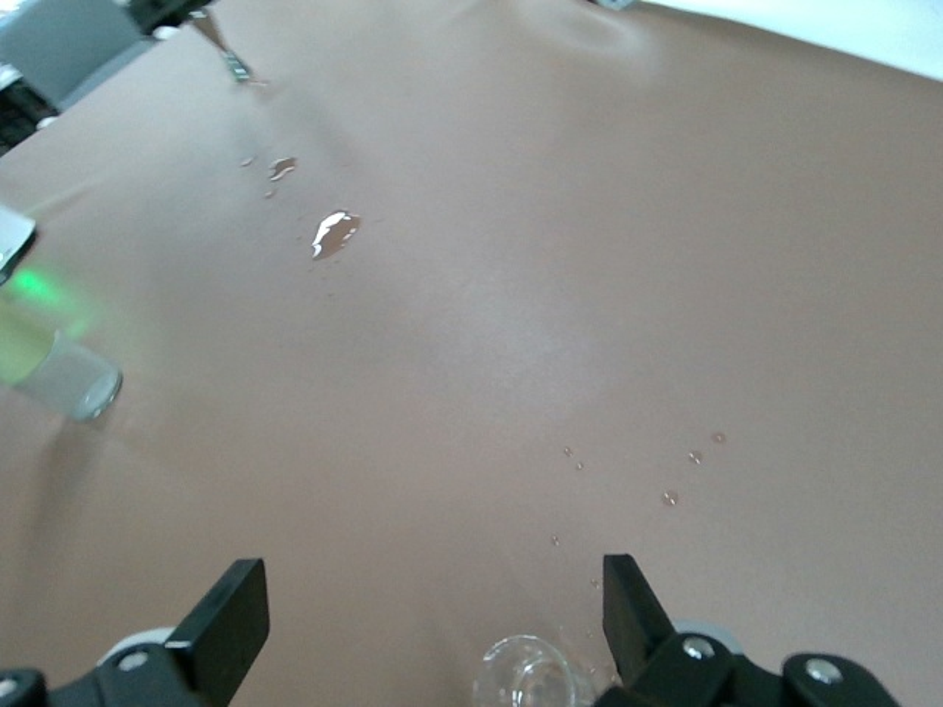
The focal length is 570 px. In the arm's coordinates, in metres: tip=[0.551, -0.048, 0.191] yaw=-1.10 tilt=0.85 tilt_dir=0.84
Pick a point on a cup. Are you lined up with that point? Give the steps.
Cup: at (522, 673)
Where the gripper would land if it went straight down: (593, 667)
Error right in the image ≈ -0.042 m
Error up in the image ≈ 0.000 m
Image right, in the arm's axes = (cos(yaw), sin(yaw)) = (cos(-1.10), sin(-1.10)) = (0.454, -0.891)
Image up, in the arm's axes = (-sin(yaw), cos(yaw)) = (0.891, 0.454)
Move = error right × image right + error up × image up = -0.042 × (0.454, -0.891) + 0.000 × (0.891, 0.454) = (-0.019, 0.037) m
Goal = tip + move = (0.551, -0.048) + (-0.019, 0.037) = (0.532, -0.011) m
Length of the move = √((-0.019)² + 0.037²) = 0.042 m
Lined up (within 0.02 m)? 0.042 ≥ 0.02, so no
